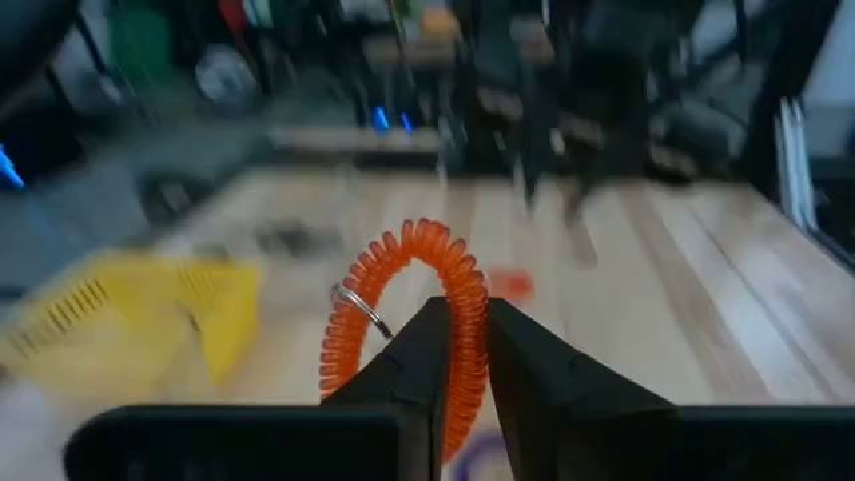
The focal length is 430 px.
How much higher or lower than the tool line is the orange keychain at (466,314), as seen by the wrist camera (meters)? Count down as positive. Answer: -0.005
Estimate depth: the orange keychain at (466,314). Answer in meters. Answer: 0.102
